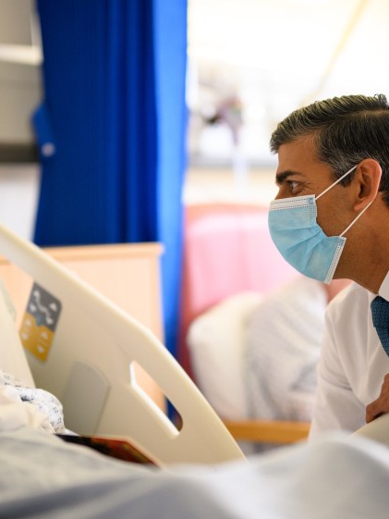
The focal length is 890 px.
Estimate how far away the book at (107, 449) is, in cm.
149.2
